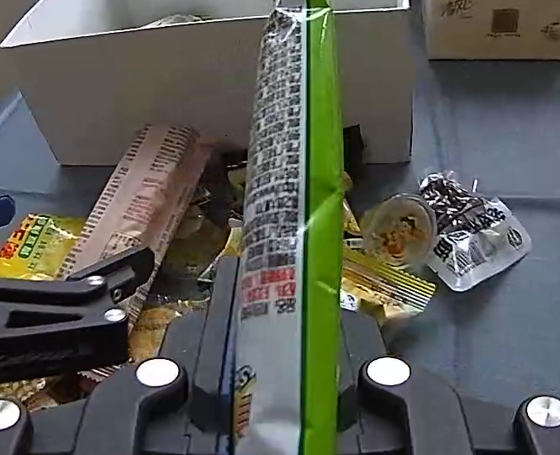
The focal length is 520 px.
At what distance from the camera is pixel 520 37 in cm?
38.9

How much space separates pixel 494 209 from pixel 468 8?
0.184m

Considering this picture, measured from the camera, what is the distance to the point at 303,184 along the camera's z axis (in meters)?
0.081

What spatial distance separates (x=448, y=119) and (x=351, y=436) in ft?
1.127

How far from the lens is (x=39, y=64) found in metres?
0.326

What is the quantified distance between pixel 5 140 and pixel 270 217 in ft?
1.508

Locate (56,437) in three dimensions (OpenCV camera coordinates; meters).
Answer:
(-0.033, 0.033, 0.069)

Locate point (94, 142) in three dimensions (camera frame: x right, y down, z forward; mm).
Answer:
(-145, -63, 382)

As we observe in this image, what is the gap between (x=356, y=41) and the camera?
28.5 cm

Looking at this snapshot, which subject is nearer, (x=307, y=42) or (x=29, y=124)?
(x=307, y=42)

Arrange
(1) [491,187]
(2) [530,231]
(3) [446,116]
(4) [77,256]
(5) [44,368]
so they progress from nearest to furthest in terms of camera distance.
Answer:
1. (5) [44,368]
2. (4) [77,256]
3. (2) [530,231]
4. (1) [491,187]
5. (3) [446,116]

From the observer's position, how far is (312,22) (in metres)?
0.091

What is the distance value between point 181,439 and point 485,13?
413 mm

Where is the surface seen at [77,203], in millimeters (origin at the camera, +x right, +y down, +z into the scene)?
(-156, -15, 380)

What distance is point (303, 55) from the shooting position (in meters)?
0.088

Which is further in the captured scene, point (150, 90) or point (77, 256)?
point (150, 90)

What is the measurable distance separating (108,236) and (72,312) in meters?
0.108

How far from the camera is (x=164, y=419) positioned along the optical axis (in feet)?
0.249

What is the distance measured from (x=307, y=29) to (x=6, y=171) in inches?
16.31

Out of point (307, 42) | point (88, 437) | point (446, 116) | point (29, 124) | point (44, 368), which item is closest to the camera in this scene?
point (88, 437)

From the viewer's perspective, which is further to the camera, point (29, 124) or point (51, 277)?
point (29, 124)

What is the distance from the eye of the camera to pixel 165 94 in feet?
1.094

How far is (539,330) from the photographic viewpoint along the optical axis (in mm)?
261
